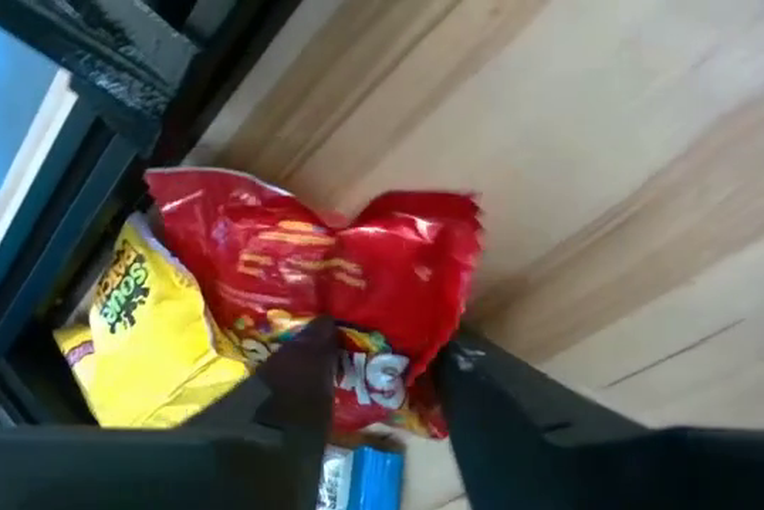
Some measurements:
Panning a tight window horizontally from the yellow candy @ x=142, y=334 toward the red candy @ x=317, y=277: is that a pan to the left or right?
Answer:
right
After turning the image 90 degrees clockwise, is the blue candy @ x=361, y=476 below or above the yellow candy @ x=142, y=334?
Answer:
below
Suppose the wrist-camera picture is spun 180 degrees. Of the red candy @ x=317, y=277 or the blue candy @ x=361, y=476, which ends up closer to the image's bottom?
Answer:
the red candy
